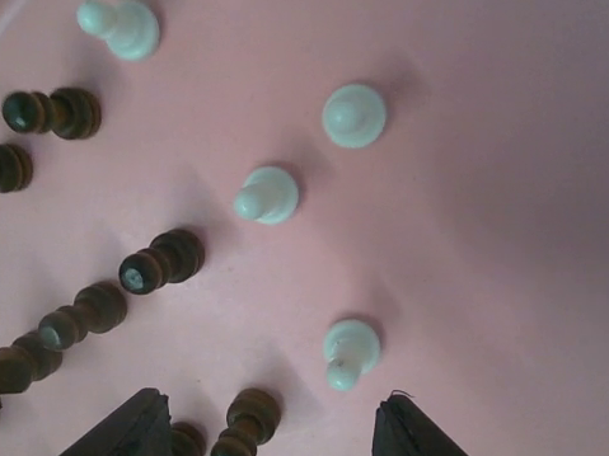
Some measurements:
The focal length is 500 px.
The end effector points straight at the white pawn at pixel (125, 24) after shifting 41 mm to the left and 67 mm up.
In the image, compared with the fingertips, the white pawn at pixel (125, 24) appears higher.
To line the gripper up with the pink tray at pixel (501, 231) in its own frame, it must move 20 mm up.
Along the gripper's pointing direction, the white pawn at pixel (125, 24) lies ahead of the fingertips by 70 mm.
